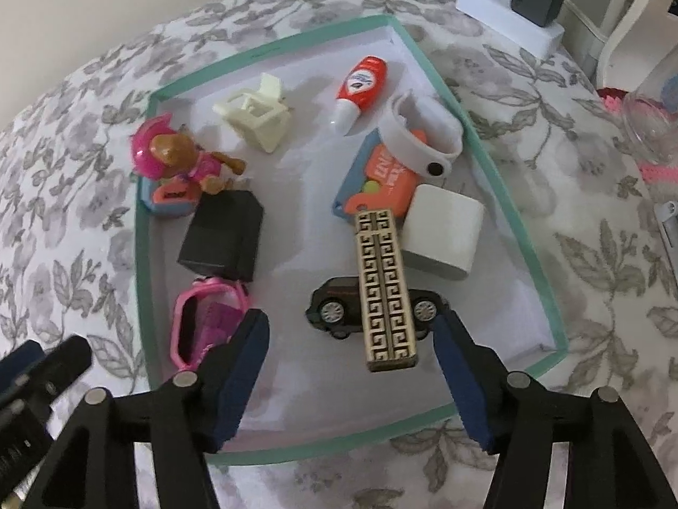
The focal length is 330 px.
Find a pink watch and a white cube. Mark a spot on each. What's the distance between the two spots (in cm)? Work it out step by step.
Pink watch: at (183, 352), depth ≈ 16.9 cm
White cube: at (444, 222), depth ≈ 16.9 cm
Gap in the image plane ≈ 16.9 cm
Depth gap = 16.9 - 16.9 = 0.0 cm
Total distance = √(gap in the image plane² + depth gap²) = √(16.9² + 0.0²) = 16.9 cm
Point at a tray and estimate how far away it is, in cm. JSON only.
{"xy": [316, 400], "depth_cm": 16.6}
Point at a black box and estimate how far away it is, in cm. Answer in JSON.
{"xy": [222, 236], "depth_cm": 17.9}
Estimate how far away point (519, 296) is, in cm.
17.4
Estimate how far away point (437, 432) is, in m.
0.15
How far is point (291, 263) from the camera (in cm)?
19.7
